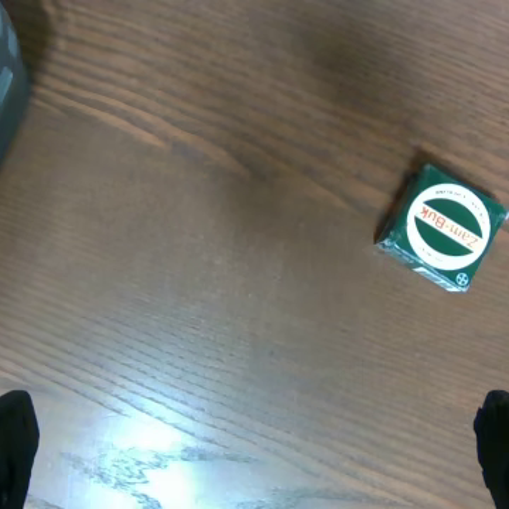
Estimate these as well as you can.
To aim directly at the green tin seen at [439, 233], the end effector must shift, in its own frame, down.
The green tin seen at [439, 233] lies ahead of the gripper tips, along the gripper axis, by 0.202 m.
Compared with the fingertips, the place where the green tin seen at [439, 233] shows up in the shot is higher.
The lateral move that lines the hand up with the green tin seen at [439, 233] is 0.121 m to the right.
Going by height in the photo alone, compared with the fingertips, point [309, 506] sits lower.
